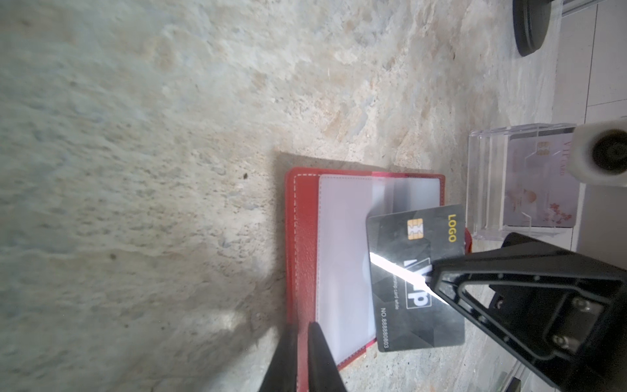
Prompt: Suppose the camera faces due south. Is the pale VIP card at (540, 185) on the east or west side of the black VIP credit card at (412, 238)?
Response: West.

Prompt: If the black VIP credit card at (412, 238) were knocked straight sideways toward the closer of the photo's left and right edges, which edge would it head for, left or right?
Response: Right.

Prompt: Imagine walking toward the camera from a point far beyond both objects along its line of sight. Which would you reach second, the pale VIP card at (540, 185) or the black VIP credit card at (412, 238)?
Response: The black VIP credit card.

